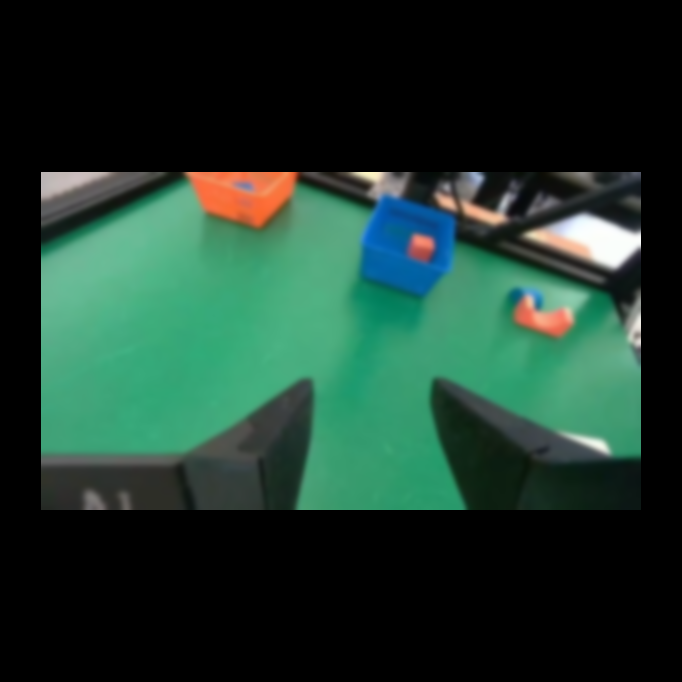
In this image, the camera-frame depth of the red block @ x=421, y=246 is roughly 42.7 centimeters.
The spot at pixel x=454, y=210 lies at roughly 54.2 centimeters from the camera.
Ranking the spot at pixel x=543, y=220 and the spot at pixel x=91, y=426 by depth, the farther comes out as the spot at pixel x=543, y=220.
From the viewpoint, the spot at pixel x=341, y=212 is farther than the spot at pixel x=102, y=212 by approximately 12.0 centimeters.
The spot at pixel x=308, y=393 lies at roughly 9.3 centimeters from the camera.
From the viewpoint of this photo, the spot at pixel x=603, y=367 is 37.7 centimeters away.
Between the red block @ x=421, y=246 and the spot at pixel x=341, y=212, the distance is 16.1 centimeters.
